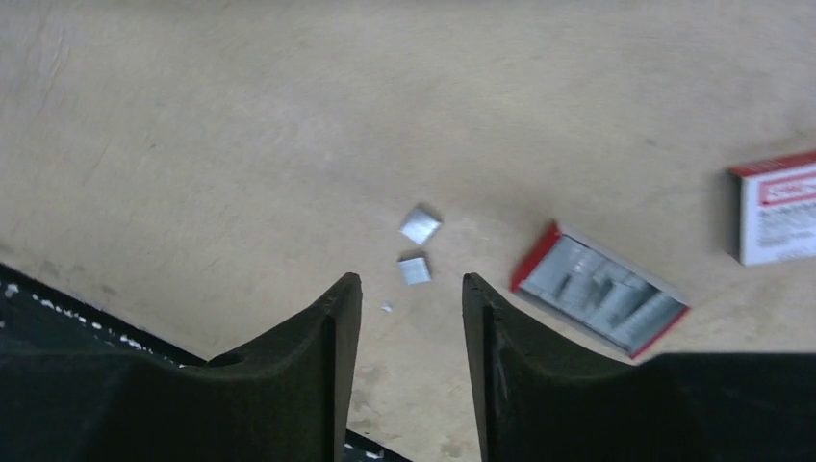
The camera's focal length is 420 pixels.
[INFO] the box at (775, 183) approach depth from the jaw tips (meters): 0.026
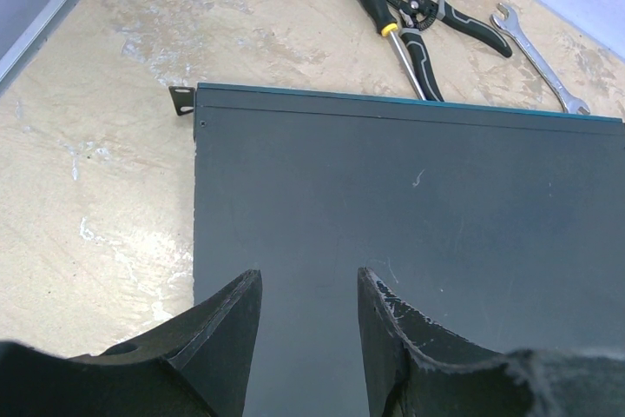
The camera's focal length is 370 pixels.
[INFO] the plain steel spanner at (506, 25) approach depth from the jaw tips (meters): 0.372
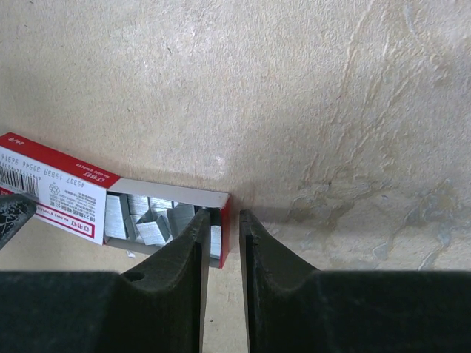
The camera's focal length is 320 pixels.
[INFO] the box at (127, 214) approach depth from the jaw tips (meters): 0.006
